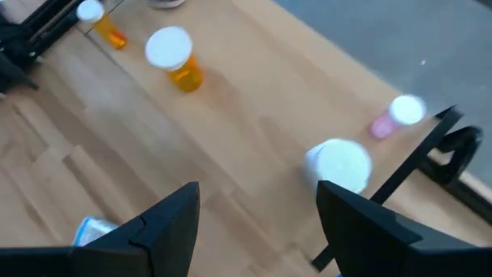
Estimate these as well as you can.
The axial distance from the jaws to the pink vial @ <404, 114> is 0.121 m.
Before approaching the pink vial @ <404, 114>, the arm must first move 0.130 m right and 0.004 m up.
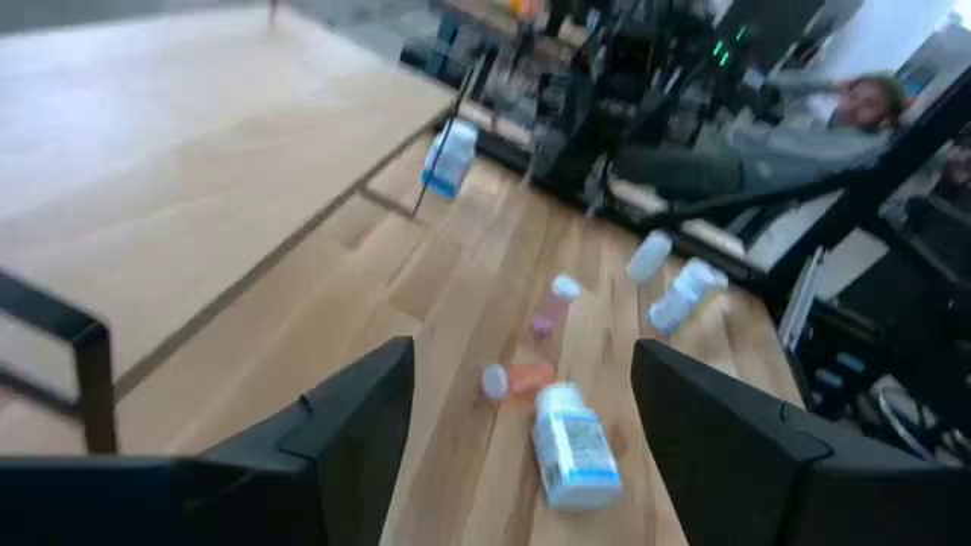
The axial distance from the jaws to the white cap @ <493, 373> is 0.254 m.
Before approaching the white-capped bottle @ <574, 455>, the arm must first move 0.049 m right and 0.181 m down.
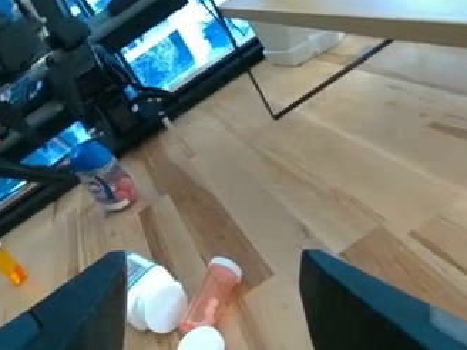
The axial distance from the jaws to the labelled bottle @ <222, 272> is 0.215 m.
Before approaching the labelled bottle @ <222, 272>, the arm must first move 0.024 m right and 0.128 m down.
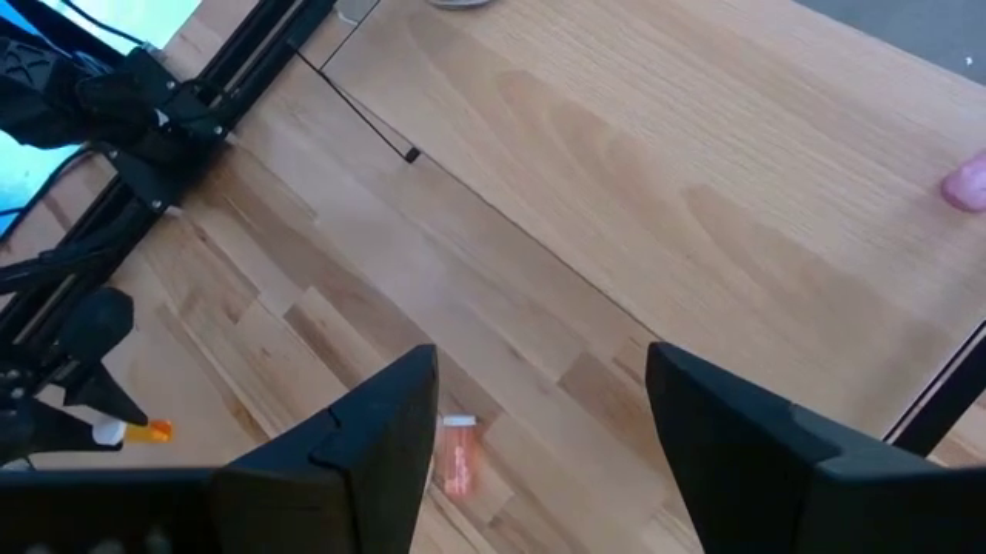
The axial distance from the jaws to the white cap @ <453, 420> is 0.246 m.
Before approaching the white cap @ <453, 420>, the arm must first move 0.052 m left and 0.197 m down.
